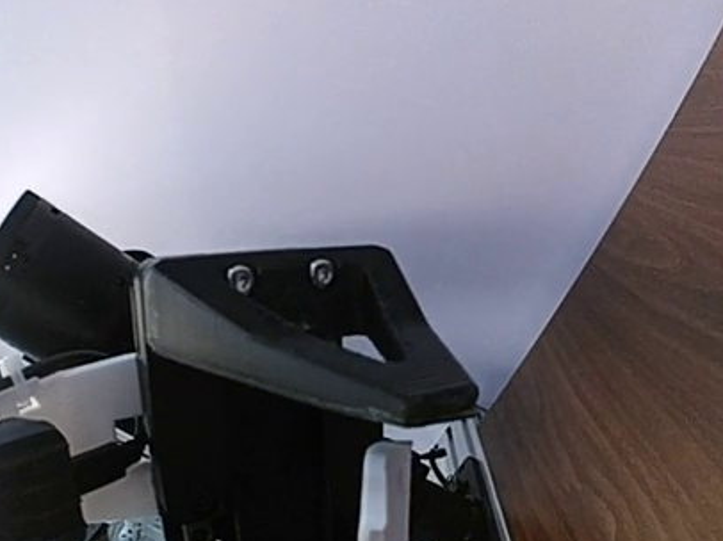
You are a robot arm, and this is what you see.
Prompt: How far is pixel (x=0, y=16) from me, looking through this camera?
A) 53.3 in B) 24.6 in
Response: B)

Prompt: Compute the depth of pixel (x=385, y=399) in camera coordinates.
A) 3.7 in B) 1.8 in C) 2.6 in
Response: A)

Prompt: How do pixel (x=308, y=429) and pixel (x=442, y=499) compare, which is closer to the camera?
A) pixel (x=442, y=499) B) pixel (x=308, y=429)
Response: B)

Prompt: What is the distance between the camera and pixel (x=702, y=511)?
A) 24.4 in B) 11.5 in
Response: B)

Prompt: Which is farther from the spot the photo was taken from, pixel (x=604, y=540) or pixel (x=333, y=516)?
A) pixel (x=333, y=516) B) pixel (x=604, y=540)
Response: B)

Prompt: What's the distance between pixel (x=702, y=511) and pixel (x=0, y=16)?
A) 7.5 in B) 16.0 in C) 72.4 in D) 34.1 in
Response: D)

